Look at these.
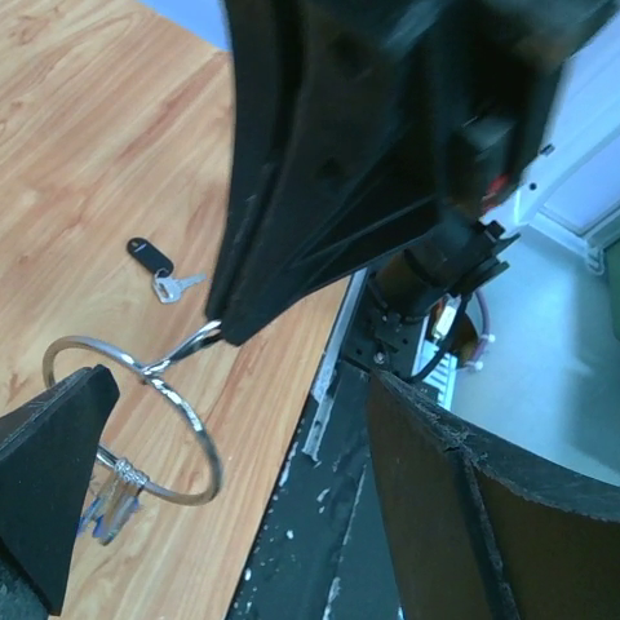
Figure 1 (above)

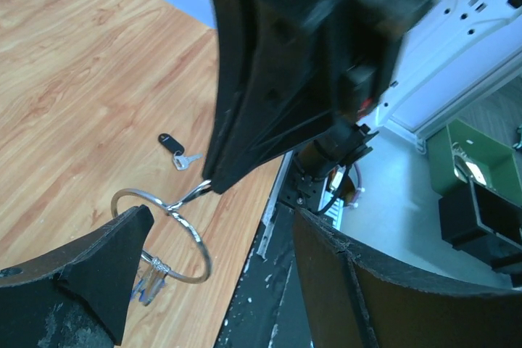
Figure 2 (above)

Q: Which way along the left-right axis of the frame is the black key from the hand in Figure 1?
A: Left
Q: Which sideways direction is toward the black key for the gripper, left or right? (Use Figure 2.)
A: Left
